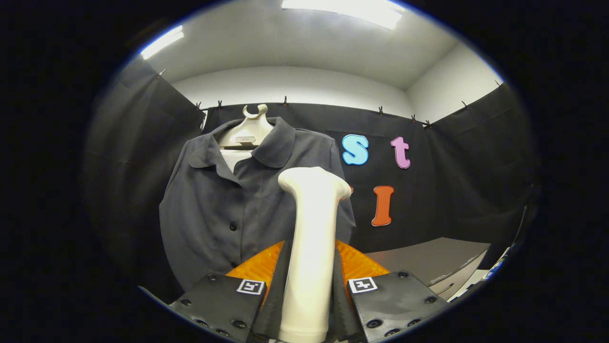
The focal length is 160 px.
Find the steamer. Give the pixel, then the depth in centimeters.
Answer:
[311,247], 10.9 centimeters

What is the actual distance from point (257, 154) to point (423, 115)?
264.6 centimetres

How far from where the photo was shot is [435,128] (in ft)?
3.683

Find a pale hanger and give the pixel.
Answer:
(247, 131)

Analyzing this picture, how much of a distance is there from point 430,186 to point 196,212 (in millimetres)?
1574

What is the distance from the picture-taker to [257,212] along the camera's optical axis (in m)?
0.268

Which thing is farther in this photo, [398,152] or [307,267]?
[398,152]

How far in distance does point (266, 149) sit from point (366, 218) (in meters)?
0.959

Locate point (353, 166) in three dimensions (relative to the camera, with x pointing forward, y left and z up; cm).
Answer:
(108.8, -31.4, 8.7)

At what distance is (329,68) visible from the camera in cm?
195.1

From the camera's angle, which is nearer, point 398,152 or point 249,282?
point 249,282

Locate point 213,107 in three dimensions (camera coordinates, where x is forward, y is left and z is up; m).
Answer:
(1.164, 0.935, 0.785)

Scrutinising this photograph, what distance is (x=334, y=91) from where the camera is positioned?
186.2cm

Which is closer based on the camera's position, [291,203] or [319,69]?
[291,203]

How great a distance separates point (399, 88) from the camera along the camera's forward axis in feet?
6.922

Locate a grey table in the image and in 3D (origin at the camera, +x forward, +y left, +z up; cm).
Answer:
(428,257), at (37.4, -44.4, -34.2)

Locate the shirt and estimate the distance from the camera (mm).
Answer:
[223, 205], 264 mm

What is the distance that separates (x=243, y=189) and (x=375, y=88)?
8.903 feet

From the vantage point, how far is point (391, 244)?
0.981 m

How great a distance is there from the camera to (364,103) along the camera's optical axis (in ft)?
6.150

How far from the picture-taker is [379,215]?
3.366ft
